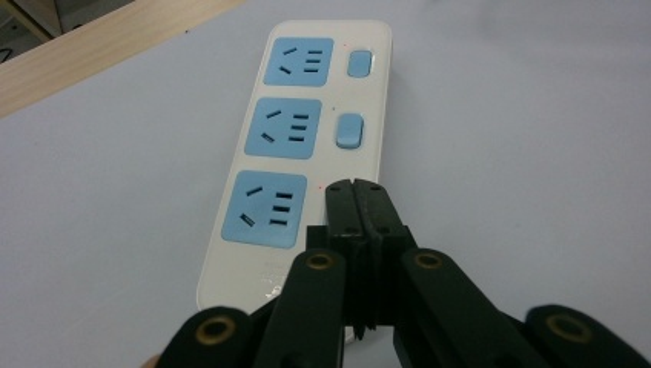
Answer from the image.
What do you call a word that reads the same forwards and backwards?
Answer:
A word that reads the same both ways is called a palindrome.
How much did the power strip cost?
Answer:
Can't tell from the photo.
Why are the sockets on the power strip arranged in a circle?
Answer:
They aren't; they're in a row.
please estimate depth for the surface at (x=539, y=83)
Answer:
It's roughly 19.1cm from the lens.
Please compare the surface at (x=438, y=174) and the surface at (x=214, y=17) and say which is nearer to the camera.
Answer:
the surface at (x=438, y=174)
How far is the surface at (x=539, y=132) from where the picture was taken?
Answer:
I'd estimate 17.9cm.
Ranking the surface at (x=85, y=146) and the power strip at pixel (x=297, y=144) by distance from the camera, which comes out farther?
Answer:
I'd go with the surface at (x=85, y=146).
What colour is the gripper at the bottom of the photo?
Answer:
The gripper is black.
